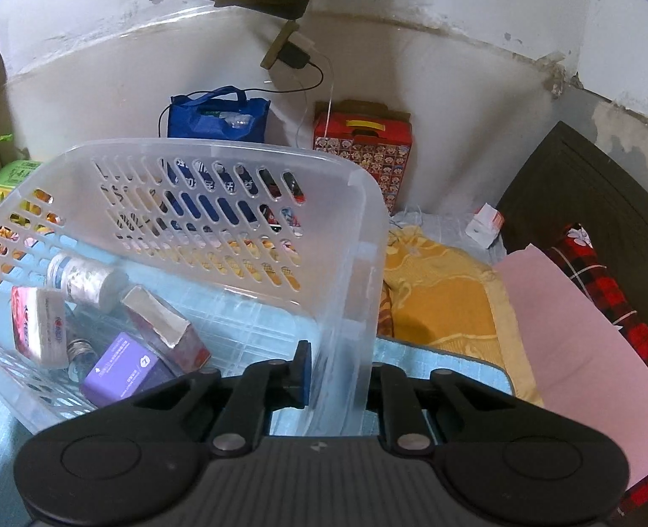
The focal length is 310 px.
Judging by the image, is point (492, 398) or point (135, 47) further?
point (135, 47)

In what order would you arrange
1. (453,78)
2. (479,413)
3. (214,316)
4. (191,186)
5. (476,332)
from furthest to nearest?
(453,78)
(476,332)
(214,316)
(191,186)
(479,413)

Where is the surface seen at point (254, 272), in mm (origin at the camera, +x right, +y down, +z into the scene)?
(-52, 6, 229)

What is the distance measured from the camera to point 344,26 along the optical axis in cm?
59.4

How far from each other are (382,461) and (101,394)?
0.171 m

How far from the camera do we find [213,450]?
4.9 centimetres

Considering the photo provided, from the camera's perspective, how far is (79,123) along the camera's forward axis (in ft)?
2.154

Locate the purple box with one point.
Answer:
(120, 370)

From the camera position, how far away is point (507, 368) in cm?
45.8

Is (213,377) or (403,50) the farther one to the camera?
(403,50)

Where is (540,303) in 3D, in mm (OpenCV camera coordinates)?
(427, 74, 510)

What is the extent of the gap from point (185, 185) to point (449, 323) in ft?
1.536

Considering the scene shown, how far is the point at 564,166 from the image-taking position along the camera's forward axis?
2.222 ft

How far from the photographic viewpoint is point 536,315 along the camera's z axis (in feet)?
1.641

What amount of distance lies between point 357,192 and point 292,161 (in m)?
0.041

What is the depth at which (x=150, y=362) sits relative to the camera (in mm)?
157

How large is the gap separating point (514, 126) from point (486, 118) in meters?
0.107

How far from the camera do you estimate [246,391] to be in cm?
7.4
